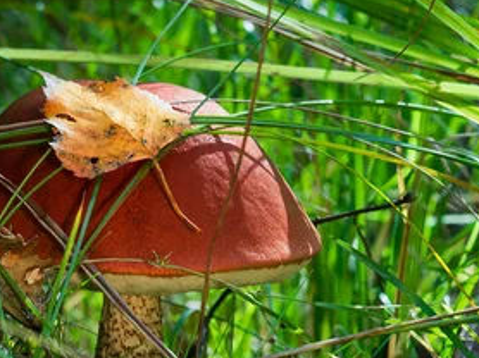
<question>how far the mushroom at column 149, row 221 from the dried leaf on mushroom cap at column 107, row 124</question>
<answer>Roughly 0.031 m.</answer>
